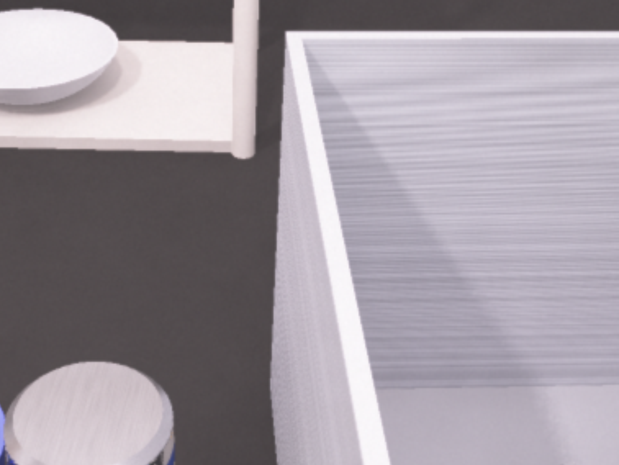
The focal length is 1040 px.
how far away is the bowl at 27,54 from the camera in this shot
88.3 cm

From where this photo was taken, how far away is the spot at 433,361?
58.6 cm

In this picture, how far from the camera is the spot at 77,339?
61.8 cm

Is the spot at 100,13 less than 80 cm from the camera?
No

At what distance from the camera does the spot at 328,249 appear?
33.5 cm

I want to know how far the spot at 601,20 is from the camera.
103.9 cm

What is the depth value of the spot at 112,452?
38.9 cm

